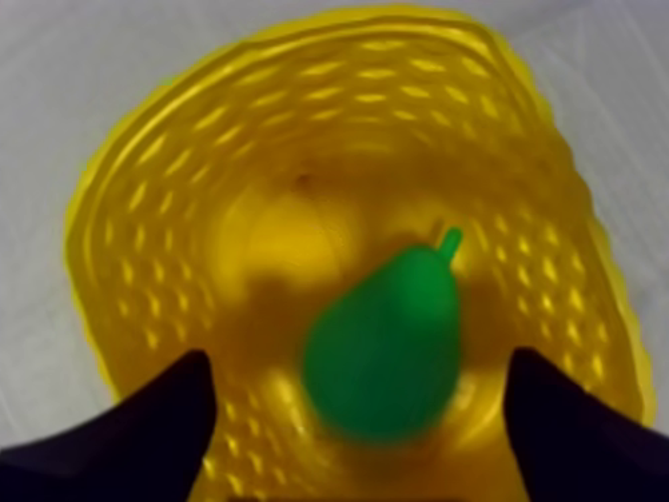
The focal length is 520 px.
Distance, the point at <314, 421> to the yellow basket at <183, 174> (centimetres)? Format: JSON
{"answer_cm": 14.1}

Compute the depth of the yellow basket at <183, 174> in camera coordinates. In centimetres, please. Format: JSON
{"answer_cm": 22.6}

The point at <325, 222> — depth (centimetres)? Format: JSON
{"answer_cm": 27.2}

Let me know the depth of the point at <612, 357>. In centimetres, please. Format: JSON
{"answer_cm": 17.5}

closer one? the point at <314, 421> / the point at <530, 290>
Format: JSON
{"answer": "point at <530, 290>"}

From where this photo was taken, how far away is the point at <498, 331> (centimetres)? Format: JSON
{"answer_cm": 25.8}

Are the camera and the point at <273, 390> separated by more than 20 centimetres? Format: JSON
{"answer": true}

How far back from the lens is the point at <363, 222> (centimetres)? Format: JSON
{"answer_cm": 27.0}

